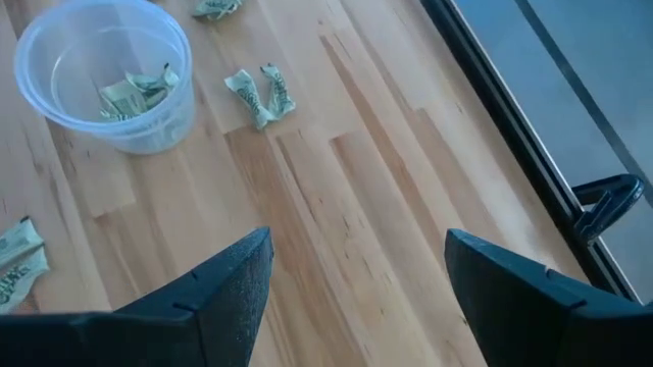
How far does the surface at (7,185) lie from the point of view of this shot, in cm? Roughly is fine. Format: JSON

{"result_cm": 27}

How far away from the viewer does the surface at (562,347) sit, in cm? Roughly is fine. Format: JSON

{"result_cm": 6}

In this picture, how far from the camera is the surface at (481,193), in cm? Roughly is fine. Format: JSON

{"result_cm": 34}

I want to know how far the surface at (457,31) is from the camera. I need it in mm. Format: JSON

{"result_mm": 379}

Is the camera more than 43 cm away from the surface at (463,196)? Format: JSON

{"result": false}

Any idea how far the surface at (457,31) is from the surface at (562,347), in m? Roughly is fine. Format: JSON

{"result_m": 0.39}

